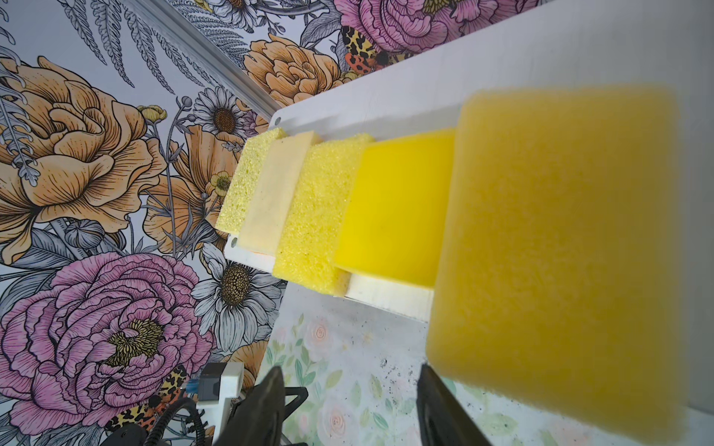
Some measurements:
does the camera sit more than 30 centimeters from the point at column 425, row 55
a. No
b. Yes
a
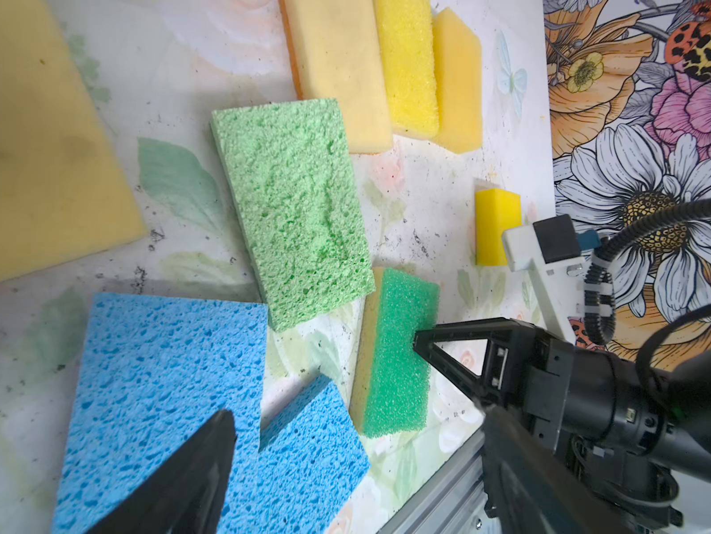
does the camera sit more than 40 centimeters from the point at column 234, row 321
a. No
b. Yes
a
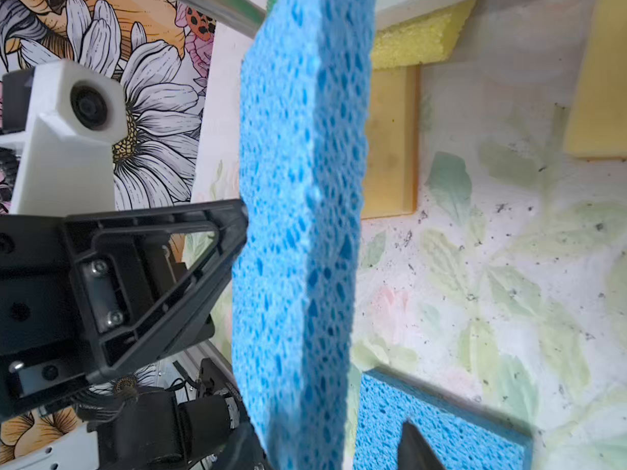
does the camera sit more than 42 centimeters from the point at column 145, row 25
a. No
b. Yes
b
